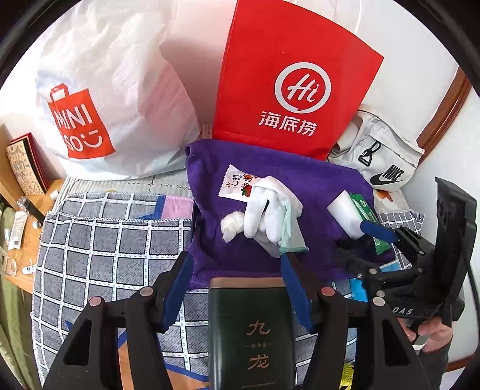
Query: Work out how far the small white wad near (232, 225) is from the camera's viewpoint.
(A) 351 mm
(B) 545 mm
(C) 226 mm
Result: C
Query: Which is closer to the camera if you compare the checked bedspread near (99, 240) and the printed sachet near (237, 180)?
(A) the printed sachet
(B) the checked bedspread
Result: B
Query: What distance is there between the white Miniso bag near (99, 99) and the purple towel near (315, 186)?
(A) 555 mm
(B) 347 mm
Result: B
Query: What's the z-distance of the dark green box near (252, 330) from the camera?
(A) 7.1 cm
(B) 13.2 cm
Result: B
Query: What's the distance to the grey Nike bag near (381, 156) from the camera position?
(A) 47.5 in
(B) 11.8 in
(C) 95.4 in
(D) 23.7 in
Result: B
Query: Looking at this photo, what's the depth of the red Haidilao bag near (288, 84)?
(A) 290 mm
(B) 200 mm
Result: B
